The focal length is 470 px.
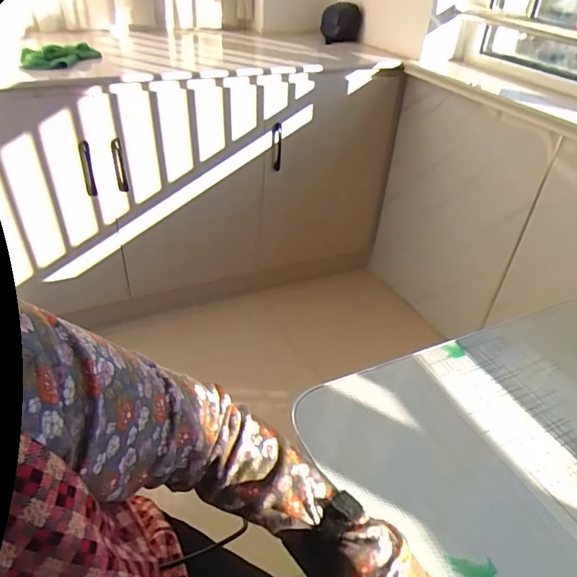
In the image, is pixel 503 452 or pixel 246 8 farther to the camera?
pixel 246 8

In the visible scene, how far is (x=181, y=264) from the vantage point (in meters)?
1.379

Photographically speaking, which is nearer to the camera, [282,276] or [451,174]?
[451,174]

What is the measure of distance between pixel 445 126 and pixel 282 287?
70.1 centimetres

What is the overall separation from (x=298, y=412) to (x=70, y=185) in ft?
2.704

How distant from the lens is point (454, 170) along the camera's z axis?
1316mm

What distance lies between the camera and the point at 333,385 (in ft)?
2.039

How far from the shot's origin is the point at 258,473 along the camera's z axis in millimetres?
384

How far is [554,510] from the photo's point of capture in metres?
0.500

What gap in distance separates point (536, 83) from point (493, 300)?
1.804 feet

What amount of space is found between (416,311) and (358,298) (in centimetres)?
18.3

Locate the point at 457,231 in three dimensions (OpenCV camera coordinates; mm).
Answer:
(457, -155, 1263)

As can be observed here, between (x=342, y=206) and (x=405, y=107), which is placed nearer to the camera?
(x=405, y=107)

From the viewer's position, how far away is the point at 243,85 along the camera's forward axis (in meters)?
1.122

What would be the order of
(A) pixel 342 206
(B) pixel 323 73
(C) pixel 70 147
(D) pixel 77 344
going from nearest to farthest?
(D) pixel 77 344, (C) pixel 70 147, (B) pixel 323 73, (A) pixel 342 206

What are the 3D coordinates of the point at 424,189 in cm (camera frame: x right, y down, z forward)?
(41.1, -29.9, 141.3)

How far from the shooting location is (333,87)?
126.1 cm

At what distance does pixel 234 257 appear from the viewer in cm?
146.7

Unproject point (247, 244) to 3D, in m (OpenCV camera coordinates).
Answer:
(-0.129, -0.138, 1.463)

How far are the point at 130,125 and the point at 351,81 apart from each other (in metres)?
0.601

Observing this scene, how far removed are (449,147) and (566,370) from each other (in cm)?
83.4

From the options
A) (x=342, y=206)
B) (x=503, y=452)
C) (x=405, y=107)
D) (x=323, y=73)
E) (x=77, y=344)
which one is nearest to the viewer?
(x=77, y=344)

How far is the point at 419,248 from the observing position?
141.2 cm
